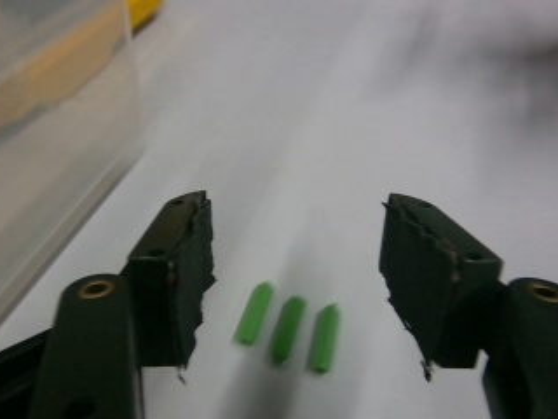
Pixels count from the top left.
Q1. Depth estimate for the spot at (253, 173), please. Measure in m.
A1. about 0.191 m

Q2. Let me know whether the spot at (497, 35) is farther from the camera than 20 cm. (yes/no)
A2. yes

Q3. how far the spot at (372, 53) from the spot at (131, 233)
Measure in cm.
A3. about 21.1 cm

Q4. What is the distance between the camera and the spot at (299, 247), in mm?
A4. about 168 mm

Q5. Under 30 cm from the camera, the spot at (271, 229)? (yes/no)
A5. yes

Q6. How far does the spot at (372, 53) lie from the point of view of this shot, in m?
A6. about 0.274 m

